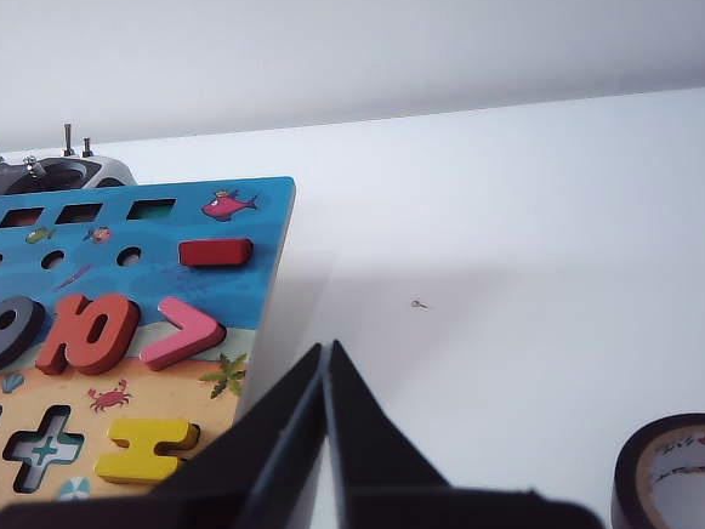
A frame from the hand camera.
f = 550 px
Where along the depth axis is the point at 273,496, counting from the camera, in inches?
2.8 inches
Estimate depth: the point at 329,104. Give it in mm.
539 millimeters
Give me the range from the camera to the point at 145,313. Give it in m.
0.241 meters
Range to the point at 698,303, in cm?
23.7 centimeters
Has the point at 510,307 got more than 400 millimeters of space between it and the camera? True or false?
false
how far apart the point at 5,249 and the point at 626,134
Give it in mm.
395 millimeters
